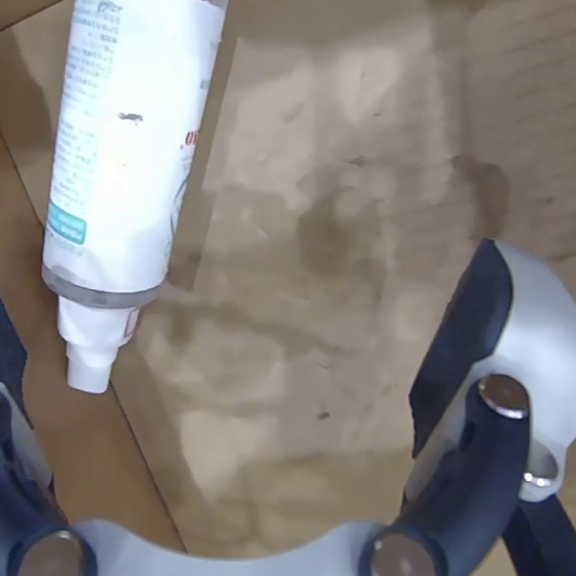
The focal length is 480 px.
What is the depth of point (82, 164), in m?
0.138
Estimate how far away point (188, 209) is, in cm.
17.0
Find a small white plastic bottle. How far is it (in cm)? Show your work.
Position in the image: (131, 132)
Opposite edges: (53, 160), (188, 183)
Size in pixels = √((188 - 53)² + (183 - 160)²) = 137 px
Actual size ≈ 4.1 cm
Distance from the camera = focal length · actual size / size in pixels = 480 · 4.1 / 137 = 14.4 cm
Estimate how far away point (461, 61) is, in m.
0.136
